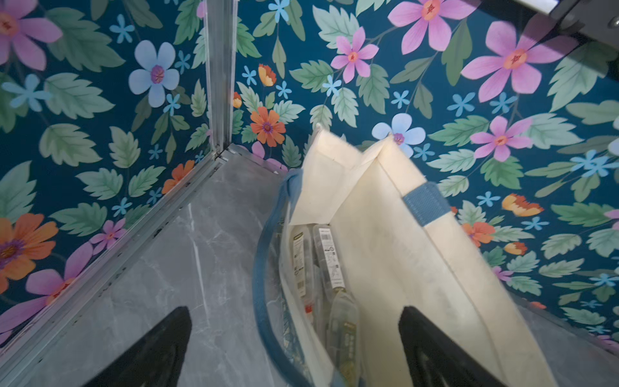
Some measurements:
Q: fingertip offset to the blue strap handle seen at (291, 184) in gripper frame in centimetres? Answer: 0.8 centimeters to the left, then 0.6 centimeters up, then 12.1 centimeters forward
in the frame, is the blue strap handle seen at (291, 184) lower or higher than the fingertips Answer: higher
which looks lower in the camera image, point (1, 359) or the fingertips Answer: point (1, 359)
